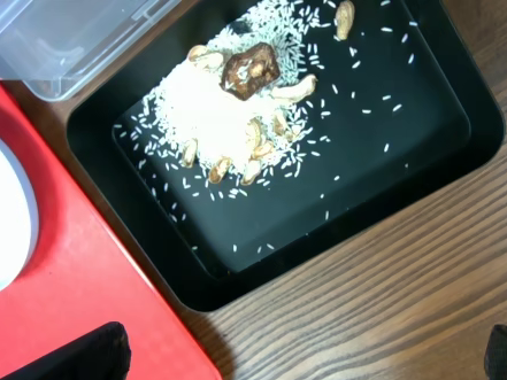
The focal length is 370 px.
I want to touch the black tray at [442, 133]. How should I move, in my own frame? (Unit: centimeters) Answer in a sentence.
It needs 9.7 centimeters right, 0.7 centimeters up and 19.7 centimeters forward.
